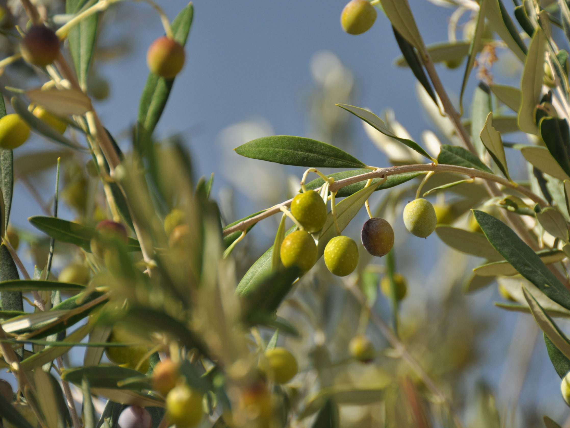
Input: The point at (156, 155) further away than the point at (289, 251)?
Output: Nope
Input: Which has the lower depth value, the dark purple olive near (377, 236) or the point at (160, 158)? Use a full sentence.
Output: Checking the dark purple olive near (377, 236) against the point at (160, 158), the one with less depth is the point at (160, 158).
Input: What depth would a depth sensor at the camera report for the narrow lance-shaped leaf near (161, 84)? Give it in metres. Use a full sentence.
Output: The camera is separated from the narrow lance-shaped leaf near (161, 84) by 0.324 meters.
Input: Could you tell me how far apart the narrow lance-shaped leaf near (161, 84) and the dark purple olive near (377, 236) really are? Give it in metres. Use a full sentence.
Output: From the narrow lance-shaped leaf near (161, 84) to the dark purple olive near (377, 236) it is 0.121 meters.
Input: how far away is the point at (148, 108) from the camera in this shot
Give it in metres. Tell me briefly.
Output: The point at (148, 108) sits 0.323 meters from the camera.
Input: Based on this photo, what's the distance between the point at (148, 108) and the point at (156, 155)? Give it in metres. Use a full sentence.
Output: The point at (148, 108) and the point at (156, 155) are 0.123 meters apart.
